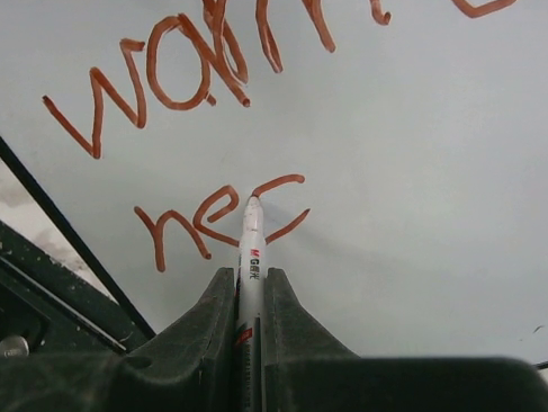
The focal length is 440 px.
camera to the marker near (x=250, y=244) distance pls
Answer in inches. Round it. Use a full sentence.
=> The marker near (x=250, y=244) lies at roughly 6 in from the camera.
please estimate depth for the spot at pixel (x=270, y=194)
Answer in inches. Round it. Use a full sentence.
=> Measured from the camera, the spot at pixel (x=270, y=194) is 7 in away.
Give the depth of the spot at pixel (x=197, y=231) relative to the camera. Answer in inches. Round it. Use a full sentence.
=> In this image, the depth of the spot at pixel (x=197, y=231) is roughly 7 in.
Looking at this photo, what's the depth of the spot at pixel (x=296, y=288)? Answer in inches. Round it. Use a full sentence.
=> From the viewpoint of this photo, the spot at pixel (x=296, y=288) is 8 in away.
